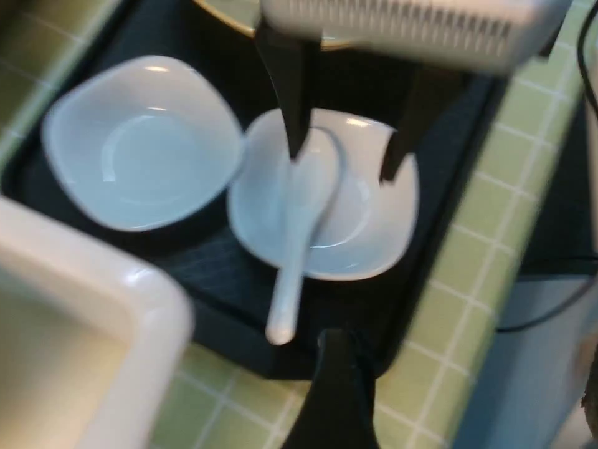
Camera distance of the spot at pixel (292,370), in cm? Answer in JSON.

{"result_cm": 35.4}

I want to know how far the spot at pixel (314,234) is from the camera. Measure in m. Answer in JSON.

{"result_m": 0.392}

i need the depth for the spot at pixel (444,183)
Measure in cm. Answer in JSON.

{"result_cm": 42.4}

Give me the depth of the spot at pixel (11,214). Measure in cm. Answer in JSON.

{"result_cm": 25.3}

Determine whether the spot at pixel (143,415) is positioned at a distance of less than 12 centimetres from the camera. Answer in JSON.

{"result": false}

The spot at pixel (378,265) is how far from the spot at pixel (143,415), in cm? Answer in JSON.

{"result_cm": 19.7}

